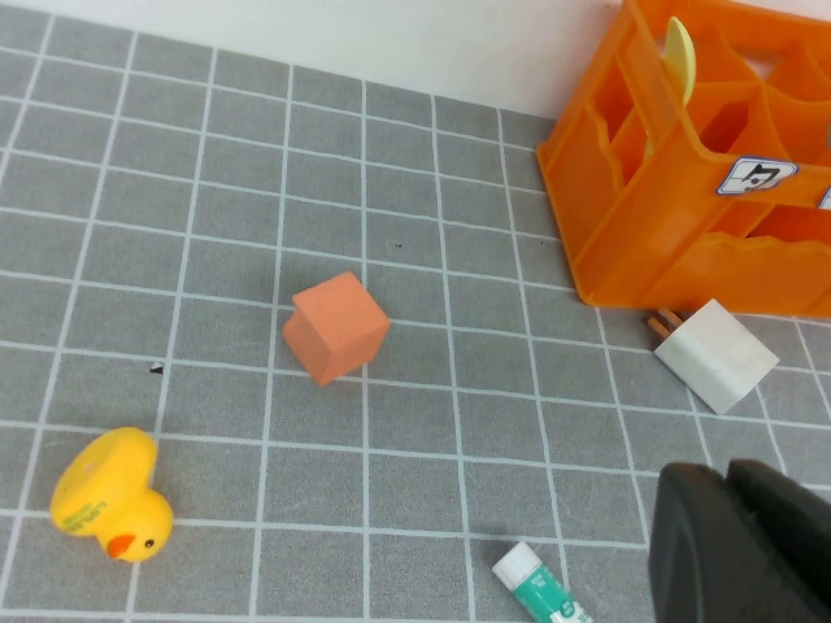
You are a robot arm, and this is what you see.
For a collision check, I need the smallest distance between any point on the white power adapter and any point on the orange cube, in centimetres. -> 17.2cm
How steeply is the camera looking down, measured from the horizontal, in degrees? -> 52 deg
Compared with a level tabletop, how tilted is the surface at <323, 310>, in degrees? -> 2 deg
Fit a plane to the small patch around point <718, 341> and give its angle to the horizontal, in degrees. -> 6 deg
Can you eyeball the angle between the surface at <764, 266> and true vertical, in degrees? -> 3 deg
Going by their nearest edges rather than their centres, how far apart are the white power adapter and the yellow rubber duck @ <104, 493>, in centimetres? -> 28.6cm
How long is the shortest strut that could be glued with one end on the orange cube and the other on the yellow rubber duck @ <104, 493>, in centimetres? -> 9.0cm
